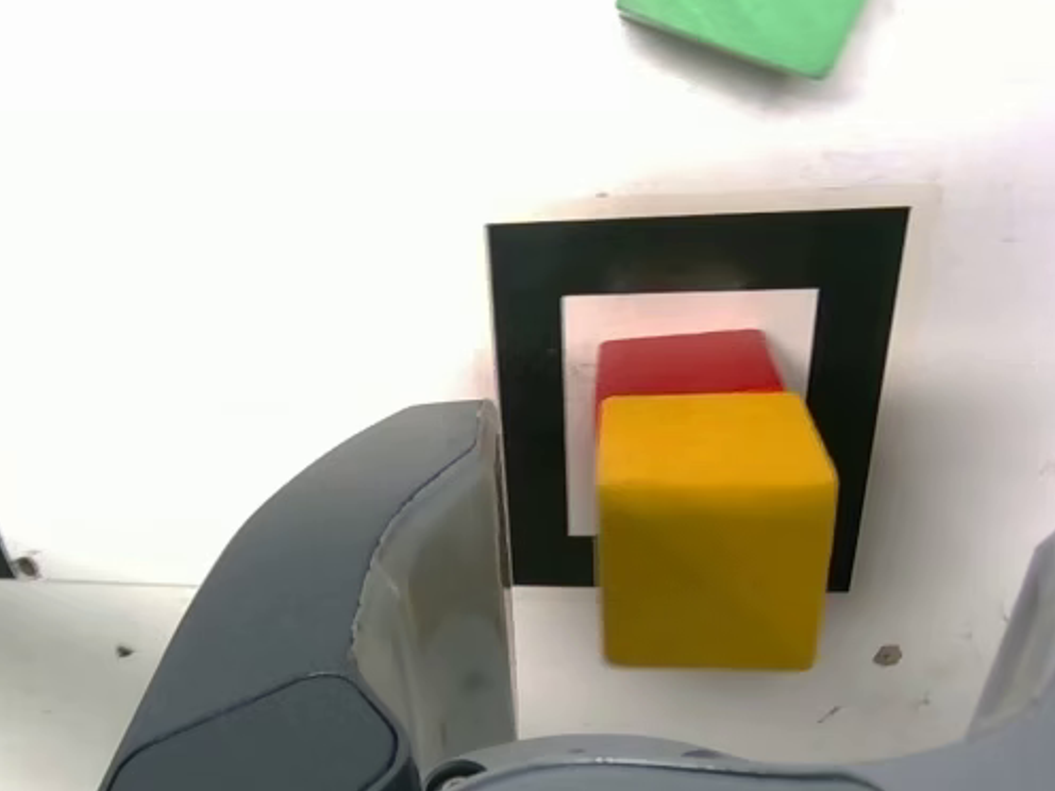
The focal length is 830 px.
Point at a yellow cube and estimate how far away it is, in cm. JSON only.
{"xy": [711, 528], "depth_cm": 14.6}
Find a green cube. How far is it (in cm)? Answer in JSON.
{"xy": [747, 11], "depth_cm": 14.0}
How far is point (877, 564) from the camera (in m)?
0.23
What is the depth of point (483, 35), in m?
0.18
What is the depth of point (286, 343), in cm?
22.5
